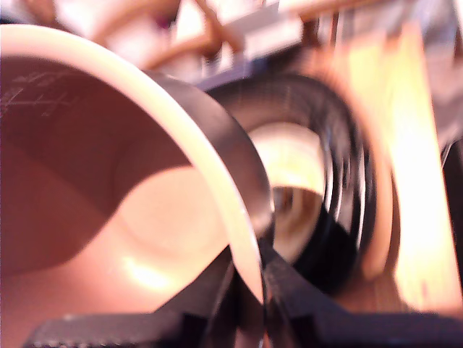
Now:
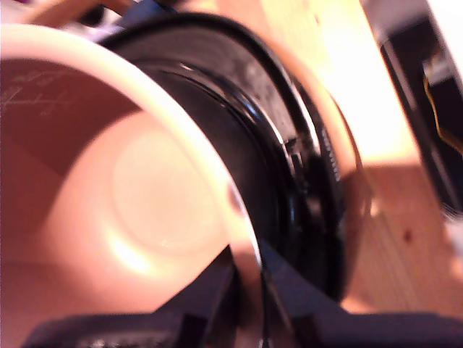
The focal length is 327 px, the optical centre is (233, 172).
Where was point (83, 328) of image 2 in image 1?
on the gripper
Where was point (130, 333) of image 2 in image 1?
on the gripper
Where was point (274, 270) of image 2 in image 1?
on the gripper
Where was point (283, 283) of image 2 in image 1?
on the gripper
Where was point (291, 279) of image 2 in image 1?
on the gripper
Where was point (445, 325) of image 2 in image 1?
on the gripper
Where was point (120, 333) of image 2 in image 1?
on the gripper
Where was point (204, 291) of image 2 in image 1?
on the gripper
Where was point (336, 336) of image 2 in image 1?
on the gripper
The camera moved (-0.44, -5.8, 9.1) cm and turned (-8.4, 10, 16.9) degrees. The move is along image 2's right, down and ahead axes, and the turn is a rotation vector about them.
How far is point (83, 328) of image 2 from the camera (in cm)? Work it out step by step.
In image 1: it moves with the camera, so can't triangulate
Estimated depth ≈ 5.7 cm
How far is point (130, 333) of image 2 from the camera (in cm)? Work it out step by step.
In image 1: it moves with the camera, so can't triangulate
Estimated depth ≈ 5.6 cm
